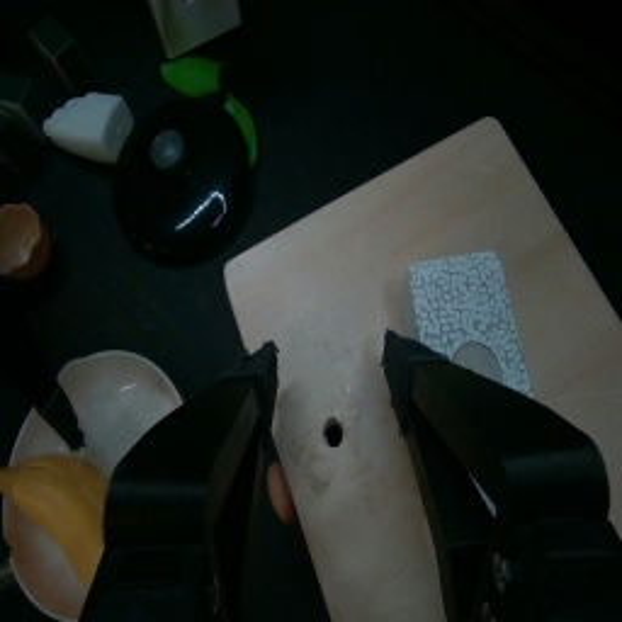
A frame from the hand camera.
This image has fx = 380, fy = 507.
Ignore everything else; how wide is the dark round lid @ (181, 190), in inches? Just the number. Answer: 4.3
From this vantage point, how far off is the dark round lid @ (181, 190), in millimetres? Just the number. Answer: 292
